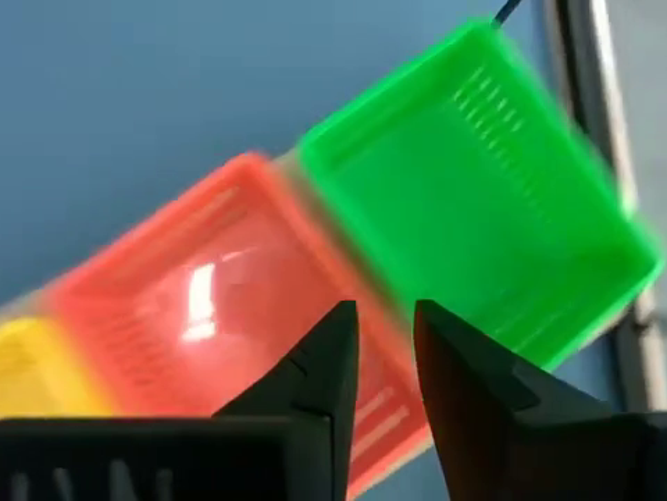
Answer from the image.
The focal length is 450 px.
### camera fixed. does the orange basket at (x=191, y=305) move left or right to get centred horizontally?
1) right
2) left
1

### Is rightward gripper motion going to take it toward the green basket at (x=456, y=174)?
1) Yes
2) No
1

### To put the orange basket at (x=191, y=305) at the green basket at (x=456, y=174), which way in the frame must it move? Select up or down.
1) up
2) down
1

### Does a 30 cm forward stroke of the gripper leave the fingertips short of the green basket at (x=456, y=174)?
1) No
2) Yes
1

